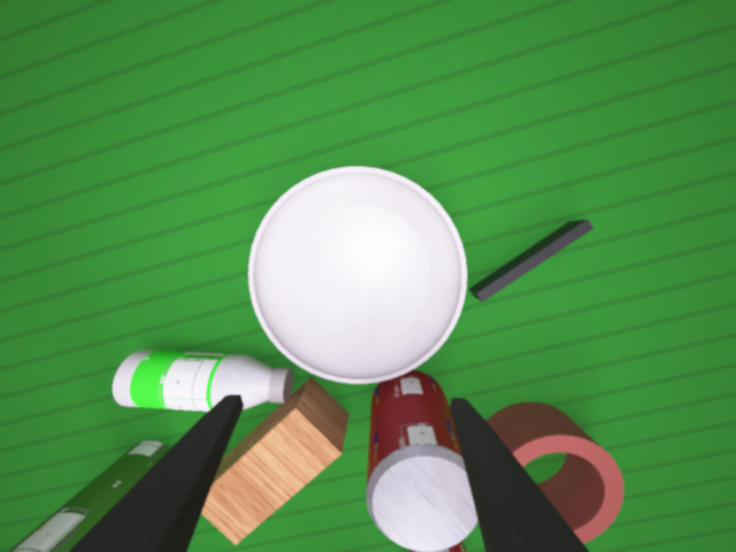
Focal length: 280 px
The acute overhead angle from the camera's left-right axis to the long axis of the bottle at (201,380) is 2°.
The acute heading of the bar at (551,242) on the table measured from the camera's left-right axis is 36°.
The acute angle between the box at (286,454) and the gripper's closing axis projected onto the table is 45°.
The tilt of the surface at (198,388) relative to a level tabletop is 15°.
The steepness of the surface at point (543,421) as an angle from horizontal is 90°.
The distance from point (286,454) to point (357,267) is 7 inches.
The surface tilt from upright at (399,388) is 0°.
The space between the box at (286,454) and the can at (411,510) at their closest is 1 inch.
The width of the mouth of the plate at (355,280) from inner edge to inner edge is 7 inches.
